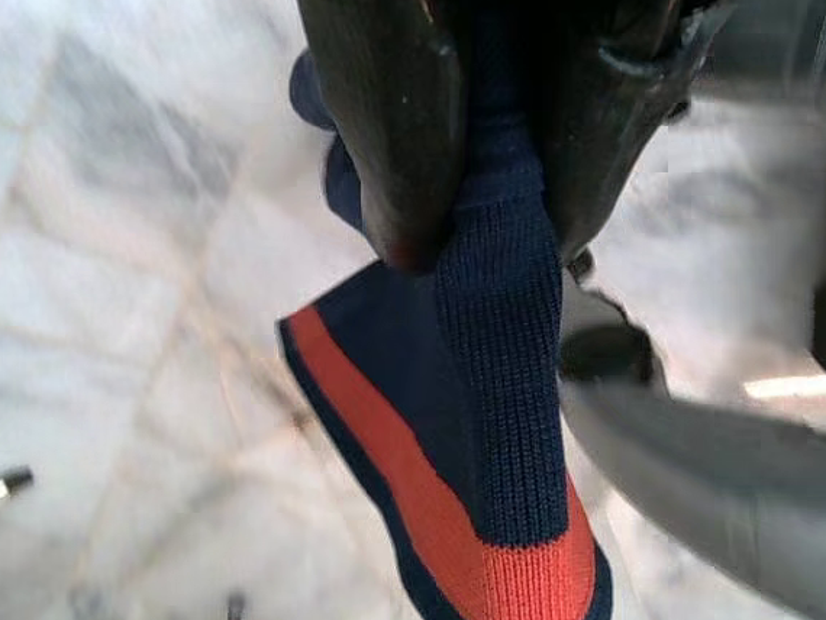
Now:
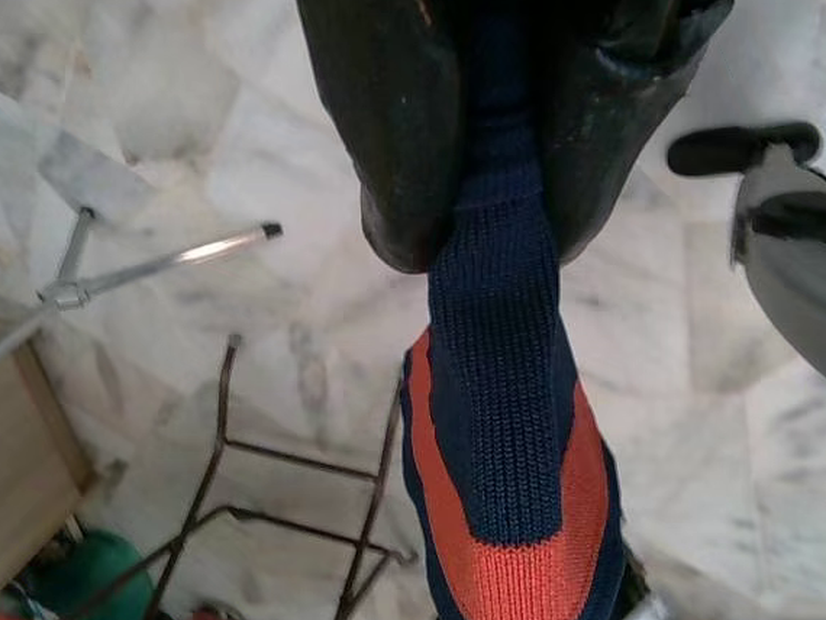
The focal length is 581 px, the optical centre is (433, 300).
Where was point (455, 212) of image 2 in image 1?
on the gripper
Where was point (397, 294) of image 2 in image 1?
[203, 514]
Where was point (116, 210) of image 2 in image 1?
out of view
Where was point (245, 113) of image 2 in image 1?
out of view
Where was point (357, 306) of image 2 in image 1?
[154, 543]
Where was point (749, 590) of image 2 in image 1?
out of view
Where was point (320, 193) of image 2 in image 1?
[76, 420]
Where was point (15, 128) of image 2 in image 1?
out of view
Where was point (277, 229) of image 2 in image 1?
[22, 479]
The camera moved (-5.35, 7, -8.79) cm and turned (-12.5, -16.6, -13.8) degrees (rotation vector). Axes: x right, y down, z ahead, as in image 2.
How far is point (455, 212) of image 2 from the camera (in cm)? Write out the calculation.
In image 1: it moves with the camera, so can't triangulate
Depth by eye ≈ 7.2 cm
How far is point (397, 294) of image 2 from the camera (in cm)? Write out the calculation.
In image 1: (203, 514)
Lens distortion: small
Corrected for the turn = (203, 514) rotated by (12.5, 16.6, 13.8) degrees = (363, 335)
Parallax in y = 335 - 294 = 41 px
Pixels from centre = 335 - 300 = 35 px
Depth = (focal length * move down - pixels from centre * move ahead) / parallax = (581 * 7 - 35 * (-8.79)) / 41 = (4067 - (-307.65)) / 41 = 4374.65 / 41 = 106.7 cm
